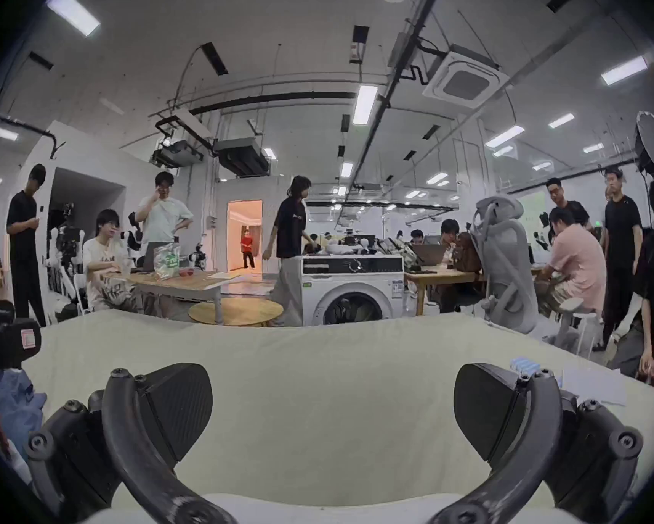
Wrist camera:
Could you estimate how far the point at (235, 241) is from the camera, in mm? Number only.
6381
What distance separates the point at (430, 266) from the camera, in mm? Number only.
1503
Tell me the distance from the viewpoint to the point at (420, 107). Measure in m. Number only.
4.988
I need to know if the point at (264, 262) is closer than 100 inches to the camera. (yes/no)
no
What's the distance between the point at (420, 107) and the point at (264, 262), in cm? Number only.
657.7
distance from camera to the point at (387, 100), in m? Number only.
3.133
